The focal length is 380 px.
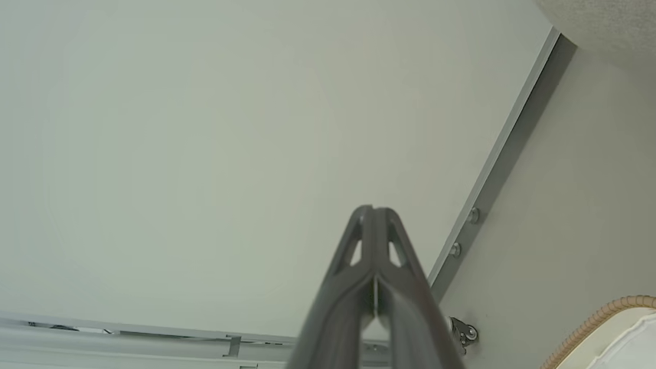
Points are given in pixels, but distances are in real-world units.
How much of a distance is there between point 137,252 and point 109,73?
34.8cm

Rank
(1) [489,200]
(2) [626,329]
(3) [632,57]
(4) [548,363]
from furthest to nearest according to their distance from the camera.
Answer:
(1) [489,200] > (4) [548,363] > (2) [626,329] > (3) [632,57]

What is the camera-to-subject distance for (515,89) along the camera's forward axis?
64.7 centimetres

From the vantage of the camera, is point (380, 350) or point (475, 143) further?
point (380, 350)

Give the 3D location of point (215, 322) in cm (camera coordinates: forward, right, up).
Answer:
(87.9, -25.6, -31.7)

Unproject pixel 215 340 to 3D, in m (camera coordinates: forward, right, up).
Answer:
(0.891, -0.260, -0.363)

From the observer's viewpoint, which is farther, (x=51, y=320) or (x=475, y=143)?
(x=51, y=320)

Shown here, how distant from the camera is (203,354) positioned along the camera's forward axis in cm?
82.8

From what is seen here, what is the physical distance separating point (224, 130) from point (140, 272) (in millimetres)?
363

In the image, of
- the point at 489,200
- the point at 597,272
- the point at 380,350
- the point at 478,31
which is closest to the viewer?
the point at 597,272

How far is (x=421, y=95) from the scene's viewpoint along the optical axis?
0.646m

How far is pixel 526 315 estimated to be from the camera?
0.642m

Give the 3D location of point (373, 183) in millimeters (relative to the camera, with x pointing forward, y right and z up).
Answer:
(728, 89, 2)

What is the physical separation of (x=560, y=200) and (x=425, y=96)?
29.7cm

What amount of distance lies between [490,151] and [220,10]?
1.750ft

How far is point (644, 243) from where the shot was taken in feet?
1.485

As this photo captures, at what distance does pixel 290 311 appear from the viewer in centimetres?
88.3

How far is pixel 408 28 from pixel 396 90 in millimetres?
101

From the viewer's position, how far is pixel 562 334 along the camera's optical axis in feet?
1.828

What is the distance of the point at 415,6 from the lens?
57.4 cm

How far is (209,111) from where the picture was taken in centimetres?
64.2

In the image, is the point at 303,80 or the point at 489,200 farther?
the point at 489,200

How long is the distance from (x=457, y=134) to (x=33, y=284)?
887mm
